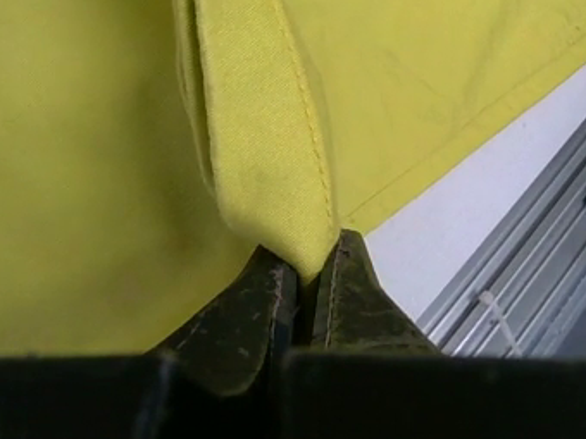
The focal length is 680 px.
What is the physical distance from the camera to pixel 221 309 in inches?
3.90

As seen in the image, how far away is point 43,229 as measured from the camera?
253 mm

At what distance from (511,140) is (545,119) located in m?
0.039

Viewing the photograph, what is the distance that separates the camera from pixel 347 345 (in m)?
0.085

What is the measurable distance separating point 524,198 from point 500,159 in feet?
0.140

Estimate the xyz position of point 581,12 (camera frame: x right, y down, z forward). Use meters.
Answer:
(0.189, -0.135, 0.420)

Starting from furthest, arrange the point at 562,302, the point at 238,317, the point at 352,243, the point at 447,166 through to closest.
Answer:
the point at 562,302
the point at 447,166
the point at 352,243
the point at 238,317

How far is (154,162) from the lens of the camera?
10.26 inches

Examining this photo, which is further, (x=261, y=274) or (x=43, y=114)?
(x=43, y=114)

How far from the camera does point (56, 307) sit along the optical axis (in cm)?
26.2

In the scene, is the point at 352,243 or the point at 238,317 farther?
the point at 352,243

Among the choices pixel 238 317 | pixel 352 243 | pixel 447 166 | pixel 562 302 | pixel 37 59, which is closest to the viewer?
pixel 238 317

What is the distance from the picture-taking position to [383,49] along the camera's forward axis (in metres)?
0.348

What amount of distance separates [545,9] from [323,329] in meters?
0.373

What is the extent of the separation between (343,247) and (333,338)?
0.043 meters

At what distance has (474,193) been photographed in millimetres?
420

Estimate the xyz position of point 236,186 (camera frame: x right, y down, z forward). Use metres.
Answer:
(-0.011, -0.007, 0.140)

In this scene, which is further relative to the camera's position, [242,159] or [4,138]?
[4,138]

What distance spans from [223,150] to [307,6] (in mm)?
201

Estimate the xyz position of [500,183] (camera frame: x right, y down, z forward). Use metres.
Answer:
(0.136, -0.024, 0.434)

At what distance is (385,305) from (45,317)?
0.195 metres

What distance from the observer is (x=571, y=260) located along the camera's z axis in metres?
0.504

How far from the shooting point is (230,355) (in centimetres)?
8.2
